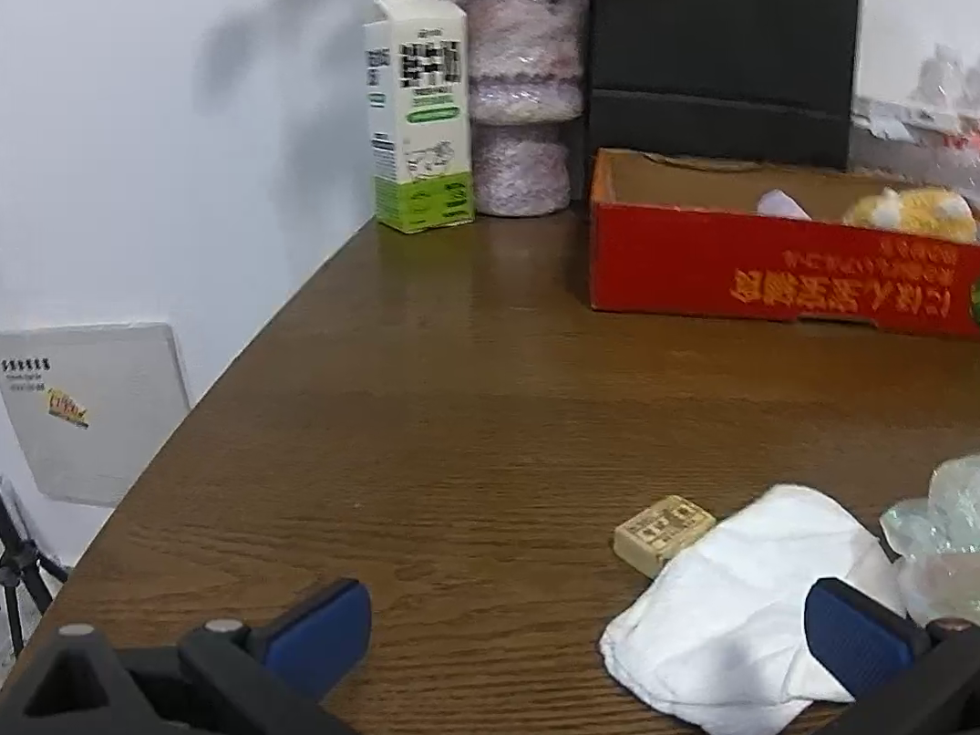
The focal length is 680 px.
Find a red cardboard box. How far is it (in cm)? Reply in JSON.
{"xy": [811, 263], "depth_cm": 40.5}
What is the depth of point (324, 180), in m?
0.725
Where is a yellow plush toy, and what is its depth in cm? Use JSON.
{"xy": [912, 213], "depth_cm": 42.8}
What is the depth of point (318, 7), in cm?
62.0
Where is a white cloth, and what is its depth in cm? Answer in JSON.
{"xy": [738, 619], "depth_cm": 19.5}
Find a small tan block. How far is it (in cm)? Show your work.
Position in the image: (663, 528)
Edge pixels: (624, 562), (694, 502)
Size in the image = √((694 - 624)² + (562 - 502)²) = 92 px
Actual size ≈ 3.4 cm
Depth = focal length · actual size / size in the image = 680 · 3.4 / 92 = 25.1 cm
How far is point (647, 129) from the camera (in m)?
0.599
